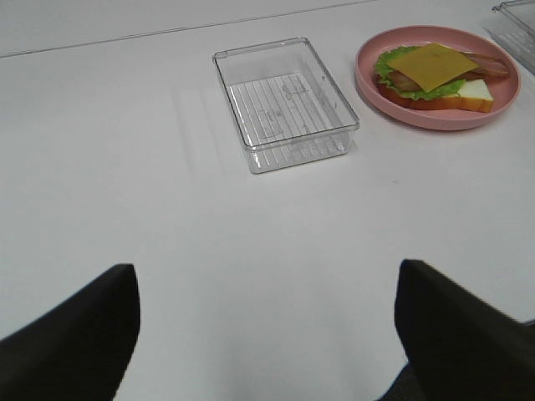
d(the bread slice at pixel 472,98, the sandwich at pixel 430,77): 6cm
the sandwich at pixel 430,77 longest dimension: 16cm
